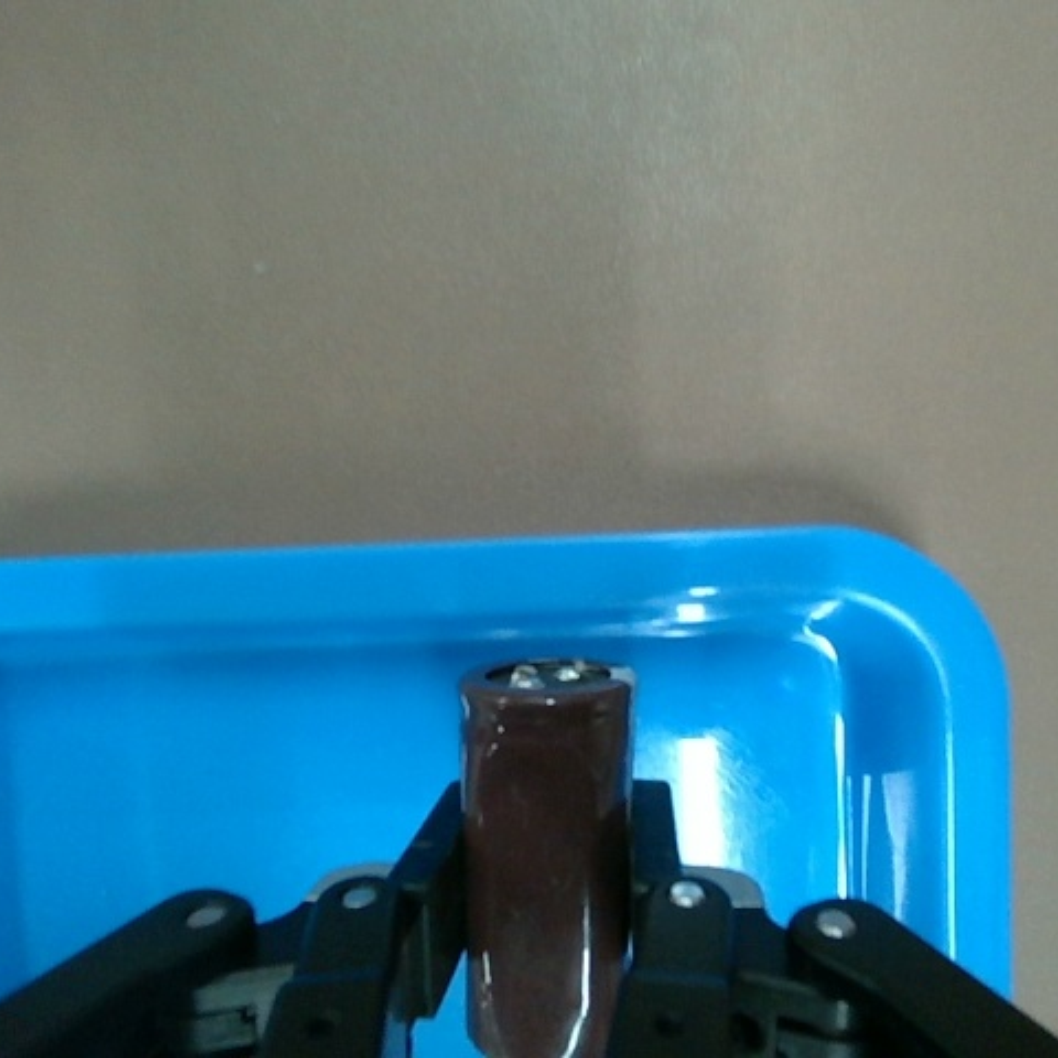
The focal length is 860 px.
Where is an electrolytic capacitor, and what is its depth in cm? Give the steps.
Pixel: (545, 860)
Edge pixels: (466, 858), (629, 858)
Span in the image = 629 - 466 = 163 px
True span ≈ 2.5 cm
Distance from the camera = focal length · true span / span in the image = 860 · 2.5 / 163 = 13.2 cm
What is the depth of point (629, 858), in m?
0.13
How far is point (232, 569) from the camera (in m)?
0.16
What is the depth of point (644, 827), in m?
0.14
